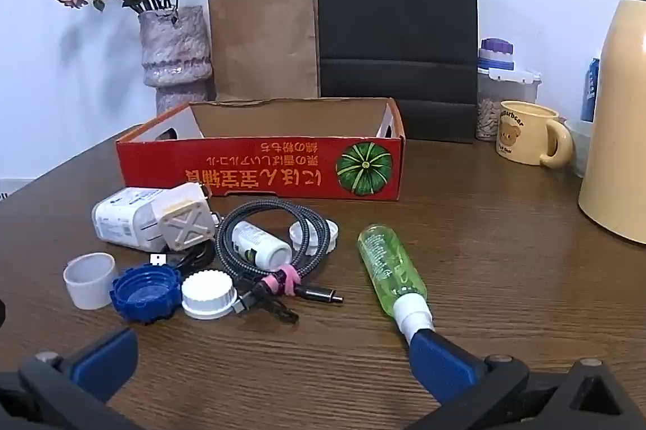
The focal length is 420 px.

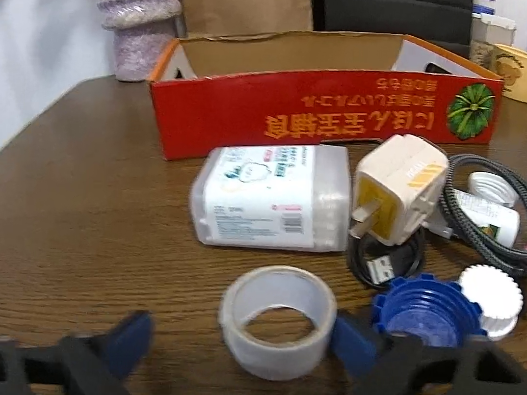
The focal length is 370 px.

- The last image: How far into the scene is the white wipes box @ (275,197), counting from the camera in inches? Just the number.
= 7.2
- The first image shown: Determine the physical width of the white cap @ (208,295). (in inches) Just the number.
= 1.5
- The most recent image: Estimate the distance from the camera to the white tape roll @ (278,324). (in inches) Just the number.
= 6.6
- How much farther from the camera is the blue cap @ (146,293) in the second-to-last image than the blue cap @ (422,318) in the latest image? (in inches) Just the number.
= 5.8
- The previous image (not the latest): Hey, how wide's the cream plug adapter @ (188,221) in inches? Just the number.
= 1.7
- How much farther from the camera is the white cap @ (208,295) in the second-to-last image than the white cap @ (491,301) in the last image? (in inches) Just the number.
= 5.6
